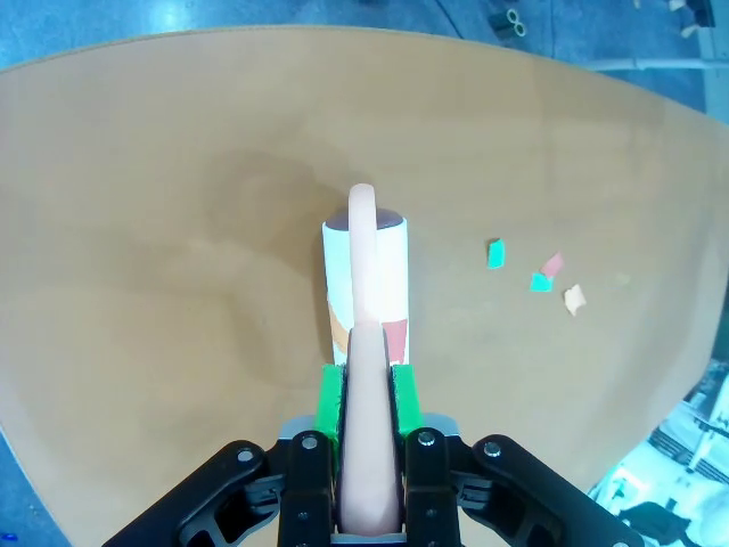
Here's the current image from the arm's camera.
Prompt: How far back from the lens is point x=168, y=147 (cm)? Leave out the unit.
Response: 18.4

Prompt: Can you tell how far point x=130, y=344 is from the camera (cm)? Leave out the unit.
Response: 19.8

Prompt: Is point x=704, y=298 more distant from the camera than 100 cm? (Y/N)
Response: N

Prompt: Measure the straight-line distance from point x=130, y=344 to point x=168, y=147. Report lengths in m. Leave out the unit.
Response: 0.106

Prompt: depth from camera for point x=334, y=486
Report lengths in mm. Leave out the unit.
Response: 100

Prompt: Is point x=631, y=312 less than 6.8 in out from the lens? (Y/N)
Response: N

